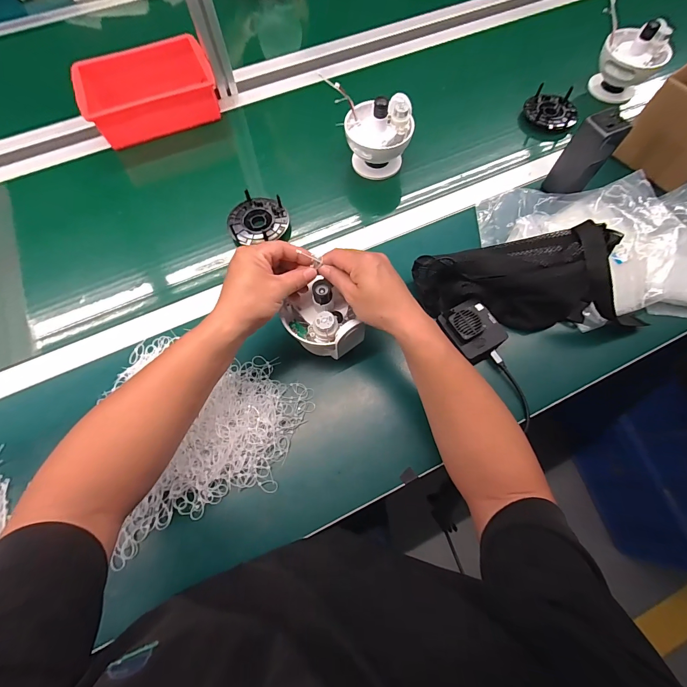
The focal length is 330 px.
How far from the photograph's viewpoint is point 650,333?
46.0cm

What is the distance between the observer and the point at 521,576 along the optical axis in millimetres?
253

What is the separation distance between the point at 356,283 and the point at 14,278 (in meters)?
0.57

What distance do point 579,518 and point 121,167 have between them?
1.55m

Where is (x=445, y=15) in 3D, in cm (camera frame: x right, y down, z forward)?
(24.8, -79.5, 81.3)

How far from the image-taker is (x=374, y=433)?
44.8 cm

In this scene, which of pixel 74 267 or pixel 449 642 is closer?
pixel 449 642

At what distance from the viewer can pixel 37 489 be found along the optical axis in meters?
0.28

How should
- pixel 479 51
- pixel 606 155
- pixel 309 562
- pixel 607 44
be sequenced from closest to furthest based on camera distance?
pixel 309 562, pixel 606 155, pixel 607 44, pixel 479 51

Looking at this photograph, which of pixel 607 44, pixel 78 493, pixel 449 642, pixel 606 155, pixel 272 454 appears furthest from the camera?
pixel 607 44

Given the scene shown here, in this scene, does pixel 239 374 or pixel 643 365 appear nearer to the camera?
pixel 239 374

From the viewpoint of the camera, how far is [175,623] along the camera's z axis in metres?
0.26

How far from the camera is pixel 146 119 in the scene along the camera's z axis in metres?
0.64

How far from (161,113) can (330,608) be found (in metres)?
0.82

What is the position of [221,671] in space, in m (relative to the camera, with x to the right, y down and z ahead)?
(-0.077, 0.206, 0.210)

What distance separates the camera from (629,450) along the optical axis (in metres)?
0.83

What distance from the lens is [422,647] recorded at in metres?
0.21

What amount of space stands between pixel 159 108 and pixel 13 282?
40.1 centimetres

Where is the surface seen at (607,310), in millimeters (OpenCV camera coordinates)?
(356, -45, 451)

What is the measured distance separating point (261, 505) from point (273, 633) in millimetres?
188

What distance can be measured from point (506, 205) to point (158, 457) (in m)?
0.61

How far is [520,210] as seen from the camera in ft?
1.81

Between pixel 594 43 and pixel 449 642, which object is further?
pixel 594 43
